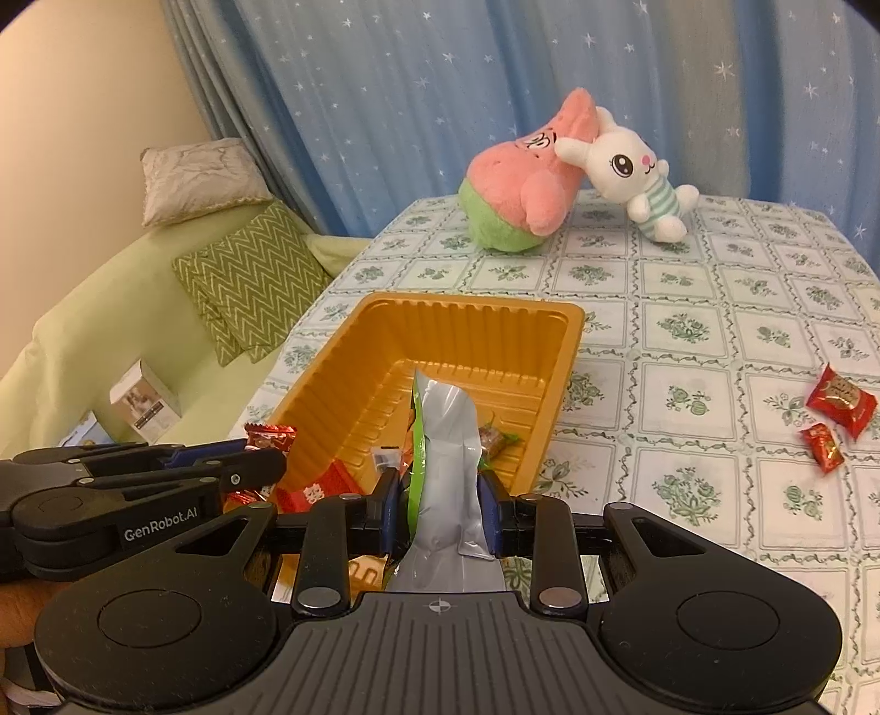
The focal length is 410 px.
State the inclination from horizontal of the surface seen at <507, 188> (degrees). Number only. 45
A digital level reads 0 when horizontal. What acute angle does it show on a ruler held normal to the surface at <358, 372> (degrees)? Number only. 15
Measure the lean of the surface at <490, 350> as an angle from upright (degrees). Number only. 16
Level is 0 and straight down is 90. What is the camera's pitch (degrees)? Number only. 40
